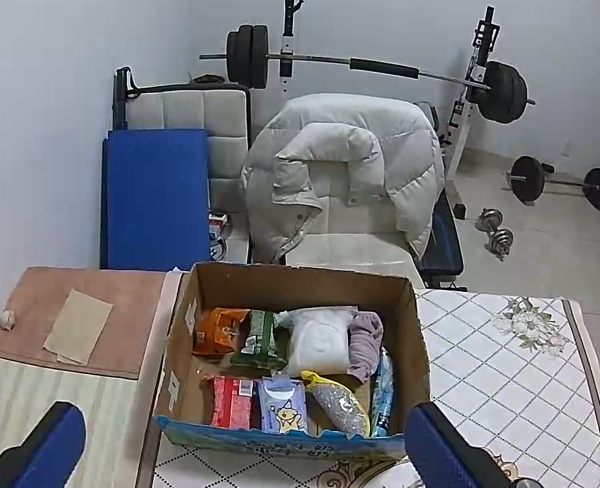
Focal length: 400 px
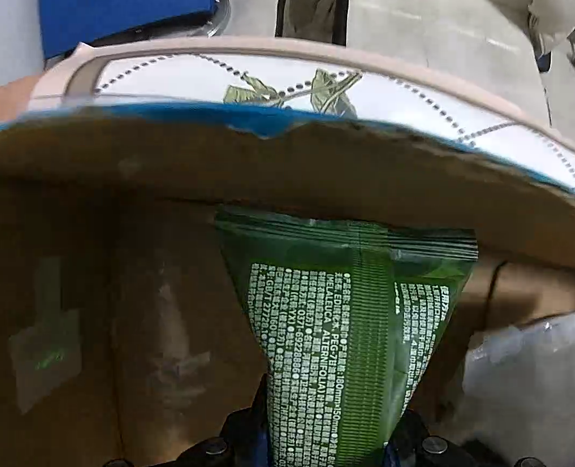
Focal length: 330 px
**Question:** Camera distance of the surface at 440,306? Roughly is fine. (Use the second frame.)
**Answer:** The camera is 80 millimetres from the surface at 440,306.

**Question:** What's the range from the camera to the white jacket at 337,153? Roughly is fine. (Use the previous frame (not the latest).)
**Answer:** About 1065 millimetres.

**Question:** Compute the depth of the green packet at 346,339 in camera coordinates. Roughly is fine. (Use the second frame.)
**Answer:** 76 millimetres, roughly.

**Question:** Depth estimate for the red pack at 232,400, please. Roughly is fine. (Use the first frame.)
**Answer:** 505 millimetres from the camera.

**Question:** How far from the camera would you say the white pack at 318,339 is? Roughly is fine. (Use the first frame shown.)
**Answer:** Somewhere near 568 millimetres.

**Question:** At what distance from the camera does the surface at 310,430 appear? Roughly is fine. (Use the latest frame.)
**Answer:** I'd say 74 millimetres.

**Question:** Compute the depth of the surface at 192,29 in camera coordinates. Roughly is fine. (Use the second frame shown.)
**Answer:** The camera is 440 millimetres from the surface at 192,29.

